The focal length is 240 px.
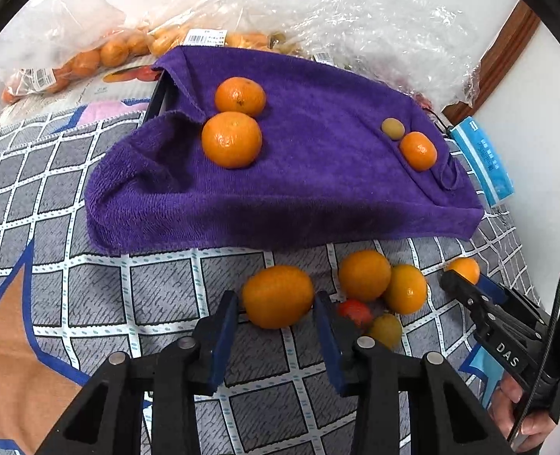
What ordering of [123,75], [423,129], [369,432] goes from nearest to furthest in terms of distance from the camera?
[369,432], [123,75], [423,129]

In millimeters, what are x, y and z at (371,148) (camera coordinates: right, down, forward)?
(93, -82, 224)

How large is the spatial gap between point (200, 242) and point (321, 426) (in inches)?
4.84

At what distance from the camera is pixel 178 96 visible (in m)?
0.164

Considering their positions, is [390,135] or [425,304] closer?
[425,304]

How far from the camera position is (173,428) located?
0.125 ft

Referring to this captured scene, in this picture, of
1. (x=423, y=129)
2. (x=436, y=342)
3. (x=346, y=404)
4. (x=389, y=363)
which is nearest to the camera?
(x=389, y=363)

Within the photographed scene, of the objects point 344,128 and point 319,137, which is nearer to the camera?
point 319,137

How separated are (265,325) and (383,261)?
0.078 metres

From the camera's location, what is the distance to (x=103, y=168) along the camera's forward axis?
0.281 ft

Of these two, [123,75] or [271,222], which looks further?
[123,75]

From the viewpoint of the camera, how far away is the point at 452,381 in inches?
1.93

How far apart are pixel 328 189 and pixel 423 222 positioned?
0.269 ft

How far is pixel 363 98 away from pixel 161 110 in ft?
0.798

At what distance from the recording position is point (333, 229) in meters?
0.141

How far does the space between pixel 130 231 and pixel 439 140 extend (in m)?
0.344

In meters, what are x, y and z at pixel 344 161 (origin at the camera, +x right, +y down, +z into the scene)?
(0.056, -0.058, 0.199)

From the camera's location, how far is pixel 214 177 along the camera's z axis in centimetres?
15.0

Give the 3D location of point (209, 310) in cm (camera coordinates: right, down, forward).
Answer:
(-3.6, 4.3, 11.5)

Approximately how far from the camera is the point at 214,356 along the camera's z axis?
70 mm

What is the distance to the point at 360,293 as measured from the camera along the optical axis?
0.128 metres

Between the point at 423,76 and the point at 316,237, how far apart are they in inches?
13.10

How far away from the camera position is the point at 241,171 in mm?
159
